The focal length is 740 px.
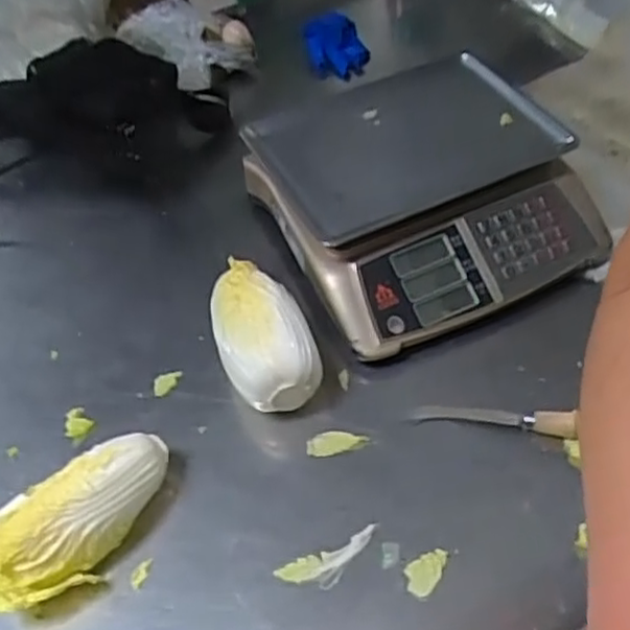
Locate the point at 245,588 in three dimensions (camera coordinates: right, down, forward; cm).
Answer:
(-6.1, 23.8, 64.6)

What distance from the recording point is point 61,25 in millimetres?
1105

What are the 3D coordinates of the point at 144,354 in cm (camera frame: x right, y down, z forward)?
(-18.2, 4.2, 79.4)

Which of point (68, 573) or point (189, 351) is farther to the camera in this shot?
point (189, 351)

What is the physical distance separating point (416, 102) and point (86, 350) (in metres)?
0.45

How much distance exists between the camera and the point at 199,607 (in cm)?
63.9

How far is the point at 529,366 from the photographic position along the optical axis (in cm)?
74.6

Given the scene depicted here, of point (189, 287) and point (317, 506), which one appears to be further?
point (189, 287)

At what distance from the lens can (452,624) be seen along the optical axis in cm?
61.0

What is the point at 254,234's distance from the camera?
84.1 centimetres

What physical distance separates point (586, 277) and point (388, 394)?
0.821 feet

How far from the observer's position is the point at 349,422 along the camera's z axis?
74.3cm

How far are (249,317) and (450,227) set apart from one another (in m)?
0.23

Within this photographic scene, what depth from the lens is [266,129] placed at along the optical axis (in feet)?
2.60

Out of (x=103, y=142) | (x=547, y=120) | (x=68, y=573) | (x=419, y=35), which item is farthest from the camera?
(x=419, y=35)

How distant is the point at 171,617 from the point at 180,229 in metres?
0.43

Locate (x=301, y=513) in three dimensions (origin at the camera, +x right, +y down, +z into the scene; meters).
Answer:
(-0.012, 0.183, 0.685)

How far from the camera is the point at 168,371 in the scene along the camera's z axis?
0.79 meters

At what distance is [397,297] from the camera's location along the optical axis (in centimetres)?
75.8

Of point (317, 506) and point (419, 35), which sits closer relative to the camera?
point (317, 506)

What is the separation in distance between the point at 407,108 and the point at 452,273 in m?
0.19

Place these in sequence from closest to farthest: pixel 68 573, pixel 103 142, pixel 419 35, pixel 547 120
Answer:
pixel 68 573 → pixel 547 120 → pixel 103 142 → pixel 419 35

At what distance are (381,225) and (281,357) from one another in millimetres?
166
